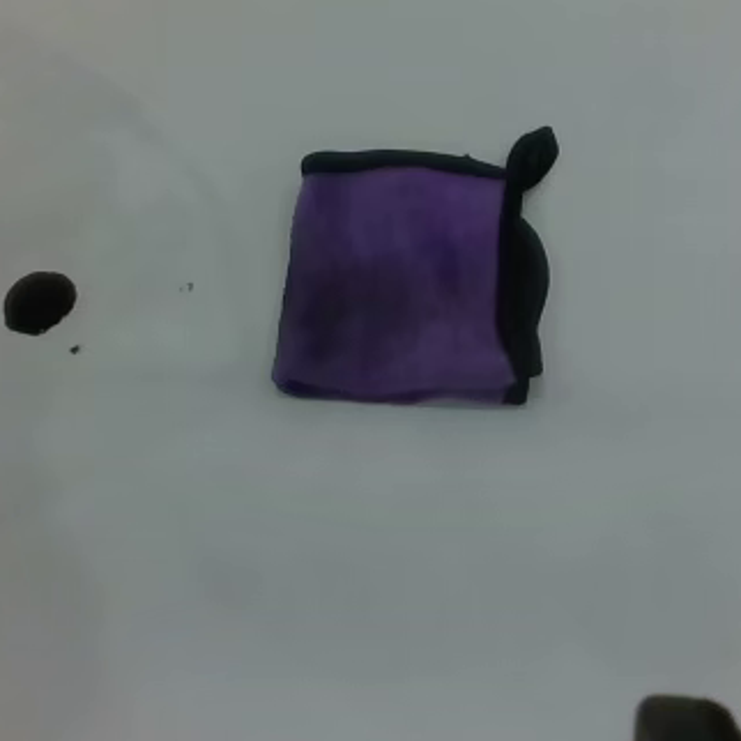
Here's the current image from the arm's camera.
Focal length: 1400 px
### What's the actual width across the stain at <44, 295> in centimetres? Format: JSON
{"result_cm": 3.0}

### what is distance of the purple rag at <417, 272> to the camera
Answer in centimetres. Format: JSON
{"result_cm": 58.7}

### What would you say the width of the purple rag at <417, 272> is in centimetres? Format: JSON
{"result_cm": 11.0}

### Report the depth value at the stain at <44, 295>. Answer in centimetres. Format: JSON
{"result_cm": 61.2}

